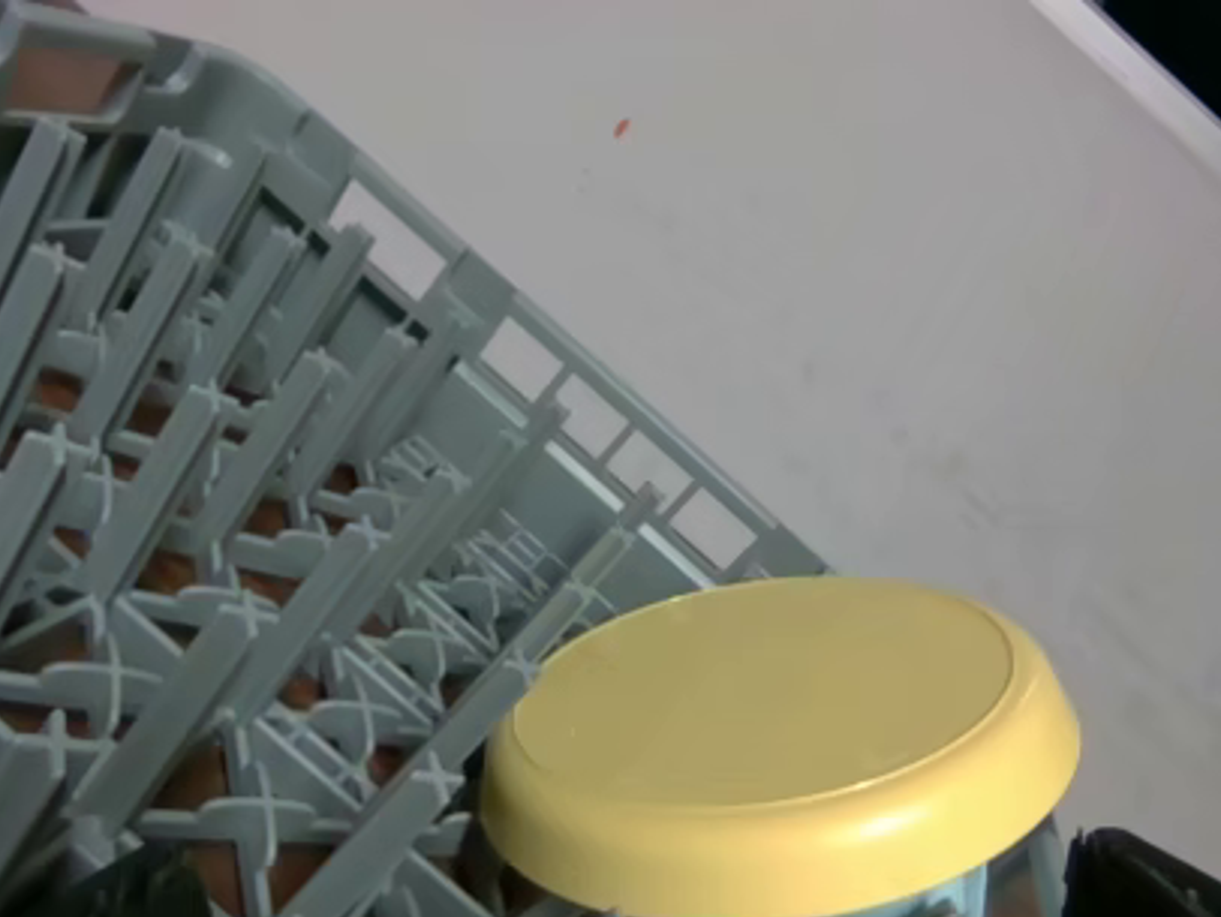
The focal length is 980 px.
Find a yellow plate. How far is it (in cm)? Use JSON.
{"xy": [789, 747], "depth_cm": 26.1}
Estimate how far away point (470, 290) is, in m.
0.449
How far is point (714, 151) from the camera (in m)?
0.564
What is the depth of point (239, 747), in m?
0.276
